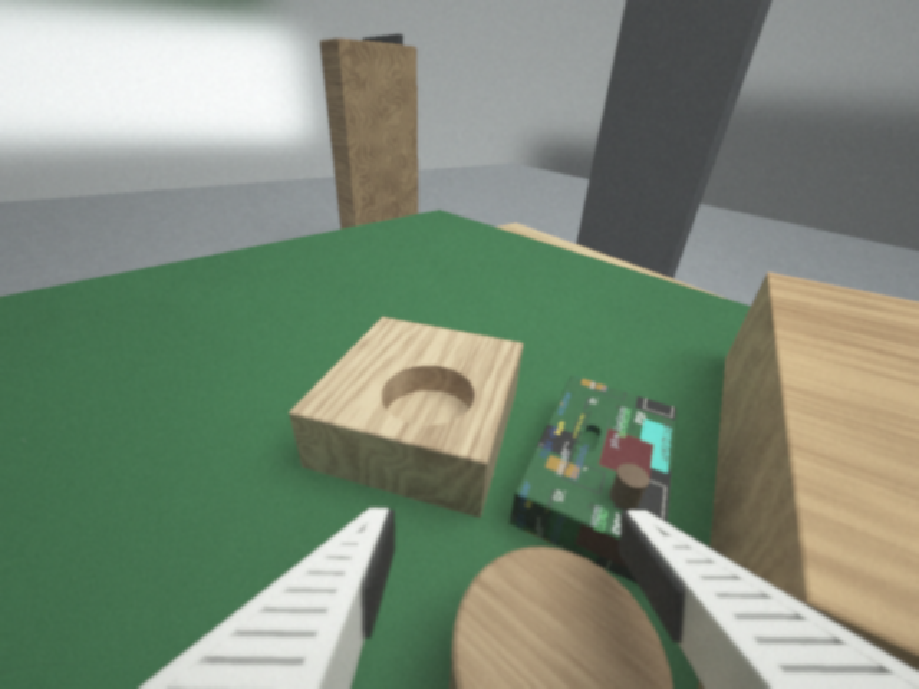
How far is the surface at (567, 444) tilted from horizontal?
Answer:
0°
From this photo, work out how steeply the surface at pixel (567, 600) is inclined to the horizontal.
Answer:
0°
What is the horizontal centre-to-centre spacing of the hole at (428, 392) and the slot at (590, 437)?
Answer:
62 mm
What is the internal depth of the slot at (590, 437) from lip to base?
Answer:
4 mm
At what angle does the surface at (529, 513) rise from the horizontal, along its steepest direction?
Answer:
90°
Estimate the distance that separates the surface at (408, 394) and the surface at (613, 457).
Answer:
84 mm
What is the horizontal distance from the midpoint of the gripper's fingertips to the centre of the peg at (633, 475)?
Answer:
50 mm
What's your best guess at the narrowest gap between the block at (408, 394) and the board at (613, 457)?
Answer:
10 mm
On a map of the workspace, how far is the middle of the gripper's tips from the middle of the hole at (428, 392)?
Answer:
66 mm
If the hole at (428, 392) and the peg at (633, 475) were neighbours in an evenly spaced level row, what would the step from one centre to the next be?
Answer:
74 mm
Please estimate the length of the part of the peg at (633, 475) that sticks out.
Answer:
11 mm
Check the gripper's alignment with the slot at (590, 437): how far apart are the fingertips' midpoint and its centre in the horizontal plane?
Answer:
66 mm
